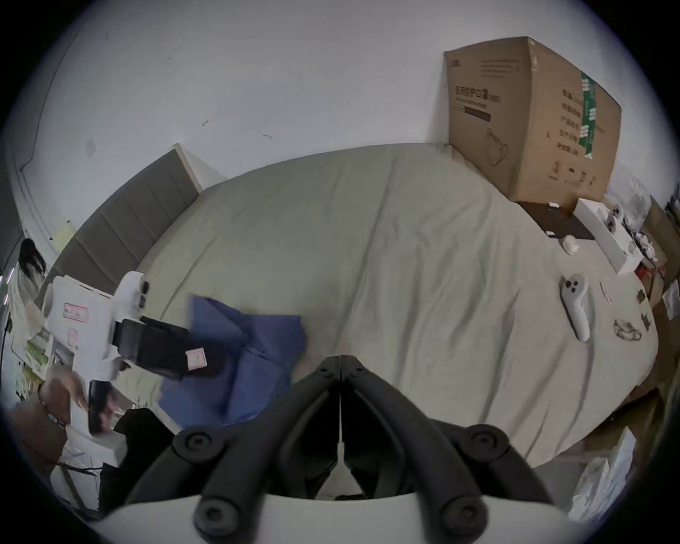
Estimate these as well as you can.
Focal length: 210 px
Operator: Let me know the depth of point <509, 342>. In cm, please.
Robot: 22.0 cm
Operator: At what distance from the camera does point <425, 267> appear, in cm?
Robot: 33.6 cm
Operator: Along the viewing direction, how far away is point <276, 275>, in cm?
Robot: 39.4 cm
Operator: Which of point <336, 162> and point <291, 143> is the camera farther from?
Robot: Point <291, 143>
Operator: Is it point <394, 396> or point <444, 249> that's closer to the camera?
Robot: Point <394, 396>
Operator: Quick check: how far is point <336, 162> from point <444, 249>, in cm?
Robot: 63.0 cm
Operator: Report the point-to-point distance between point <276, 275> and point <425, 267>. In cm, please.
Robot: 28.0 cm
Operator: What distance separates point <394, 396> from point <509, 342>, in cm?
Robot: 27.6 cm
